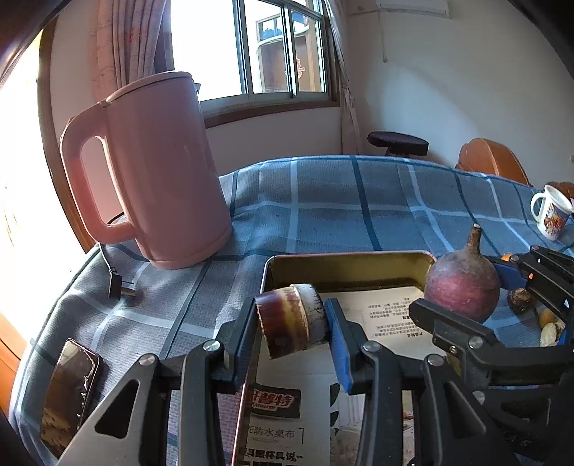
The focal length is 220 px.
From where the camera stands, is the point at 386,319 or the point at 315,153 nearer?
the point at 386,319

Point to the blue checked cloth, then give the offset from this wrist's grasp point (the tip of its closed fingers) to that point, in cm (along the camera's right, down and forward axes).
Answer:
(359,204), offset (10.4, -9.8, 18.2)

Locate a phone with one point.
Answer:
[70, 391]

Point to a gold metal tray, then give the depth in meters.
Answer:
(350, 264), 0.187 meters

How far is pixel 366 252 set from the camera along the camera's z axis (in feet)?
0.586

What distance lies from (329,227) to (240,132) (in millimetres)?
1103

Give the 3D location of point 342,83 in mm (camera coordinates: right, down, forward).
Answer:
(560, -1734, 1811)

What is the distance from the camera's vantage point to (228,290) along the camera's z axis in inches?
8.61

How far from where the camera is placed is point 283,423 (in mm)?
113

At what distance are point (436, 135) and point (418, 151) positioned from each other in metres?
0.534

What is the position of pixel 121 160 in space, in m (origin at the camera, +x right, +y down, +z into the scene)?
(-0.175, -0.091, 0.168)

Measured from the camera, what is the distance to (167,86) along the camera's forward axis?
15.3cm

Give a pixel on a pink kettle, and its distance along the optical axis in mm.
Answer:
[154, 172], 192 mm

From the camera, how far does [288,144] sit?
4.999ft

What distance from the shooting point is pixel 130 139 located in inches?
6.30

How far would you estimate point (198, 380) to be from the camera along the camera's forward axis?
0.058 m

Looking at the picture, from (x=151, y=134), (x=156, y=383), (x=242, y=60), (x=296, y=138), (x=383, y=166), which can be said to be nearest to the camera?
(x=156, y=383)

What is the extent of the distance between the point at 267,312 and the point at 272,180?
28.5 centimetres

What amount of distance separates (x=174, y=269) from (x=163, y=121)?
0.176 meters

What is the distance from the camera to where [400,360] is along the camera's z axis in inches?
2.80

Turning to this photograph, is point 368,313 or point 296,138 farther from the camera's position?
point 296,138
